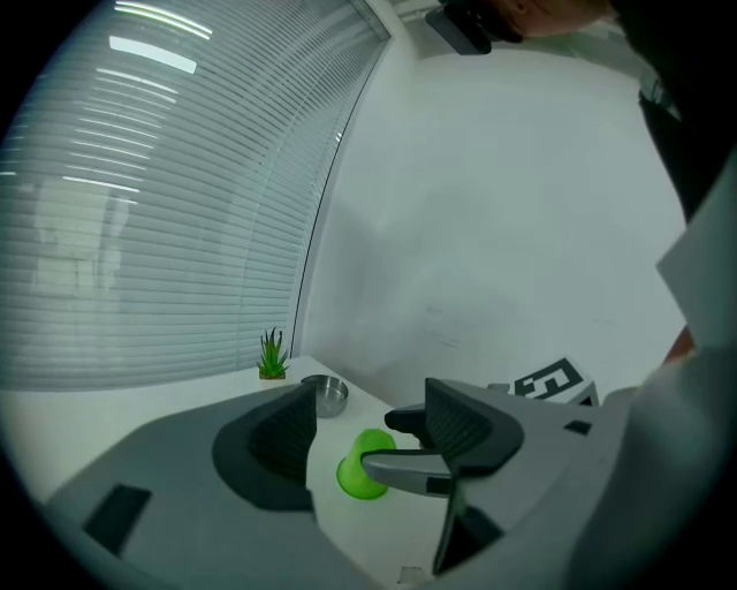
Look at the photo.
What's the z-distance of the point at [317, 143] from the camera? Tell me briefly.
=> The depth is 39.4 cm.
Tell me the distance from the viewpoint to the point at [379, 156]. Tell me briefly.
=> Roughly 58.2 cm.
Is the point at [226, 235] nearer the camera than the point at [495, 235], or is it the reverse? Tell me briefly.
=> It's the point at [226, 235].
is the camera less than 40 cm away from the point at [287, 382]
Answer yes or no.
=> yes
